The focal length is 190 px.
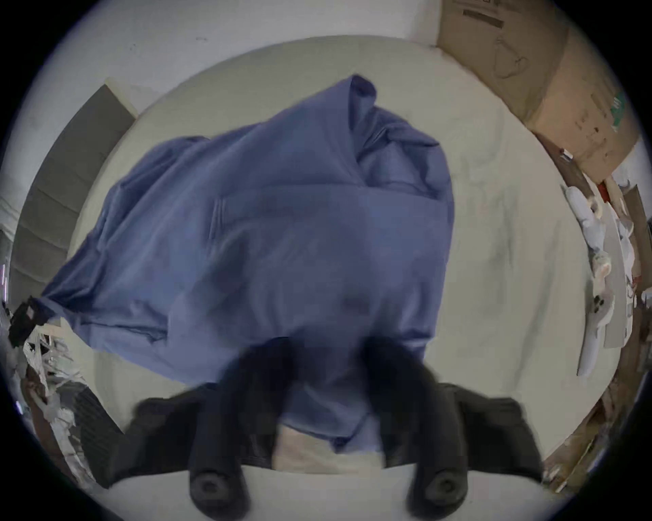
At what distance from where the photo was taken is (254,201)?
6.75 inches

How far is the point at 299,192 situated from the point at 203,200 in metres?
0.114

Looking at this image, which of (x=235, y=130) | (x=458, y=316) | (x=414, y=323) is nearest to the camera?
(x=458, y=316)

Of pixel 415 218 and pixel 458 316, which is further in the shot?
pixel 415 218

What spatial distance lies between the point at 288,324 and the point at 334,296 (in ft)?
0.152

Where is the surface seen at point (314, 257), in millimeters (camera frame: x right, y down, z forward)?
(-9, -3, 161)

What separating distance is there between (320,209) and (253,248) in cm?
6.9

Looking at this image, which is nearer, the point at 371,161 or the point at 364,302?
the point at 364,302

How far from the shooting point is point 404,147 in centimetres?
18.4

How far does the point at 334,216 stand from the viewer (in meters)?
0.163

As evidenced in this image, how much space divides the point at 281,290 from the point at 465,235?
0.161m

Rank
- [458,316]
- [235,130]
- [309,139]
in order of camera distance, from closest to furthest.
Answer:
[458,316] → [309,139] → [235,130]

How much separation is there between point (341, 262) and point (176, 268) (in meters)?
0.195

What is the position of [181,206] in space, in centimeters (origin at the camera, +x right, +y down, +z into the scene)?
(-17.2, -6.5, 18.3)

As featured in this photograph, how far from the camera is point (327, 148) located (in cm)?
17.6

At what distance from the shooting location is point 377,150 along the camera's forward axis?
0.186 metres

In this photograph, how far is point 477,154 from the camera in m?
0.149

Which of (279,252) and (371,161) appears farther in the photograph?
(371,161)

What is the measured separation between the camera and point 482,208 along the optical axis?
5.22 inches

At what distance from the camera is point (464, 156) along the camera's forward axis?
0.149m

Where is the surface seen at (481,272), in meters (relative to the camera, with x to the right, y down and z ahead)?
(0.122, 0.009, 0.119)

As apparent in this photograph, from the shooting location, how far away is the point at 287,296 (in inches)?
6.32

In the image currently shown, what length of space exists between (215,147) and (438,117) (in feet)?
0.980
